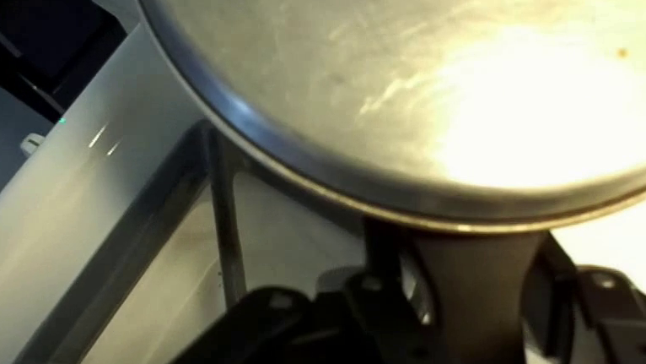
### Relative to the camera, is the spot at pixel (425,244) farther off than the spot at pixel (61,29)? Answer yes or no.
No.

### Tell me how far into the scene the spot at pixel (78,80) sits, measured from the camera. Measure in cm.
~61.3 centimeters.

### Is the spot at pixel (122,153) or is the spot at pixel (368,17) the farther one from the camera?
The spot at pixel (122,153).

### Is the gap between the camera and the spot at pixel (152,127) smaller than 10 centimeters? Answer yes or no.
No.

### Camera-to-spot at pixel (599,33) range? Measure in cm.
~11.6 centimeters.

### I need the actual distance from the spot at pixel (78,80) to the spot at pixel (152,127), not the on-screen one. Measure in cm.
~39.1 centimeters.

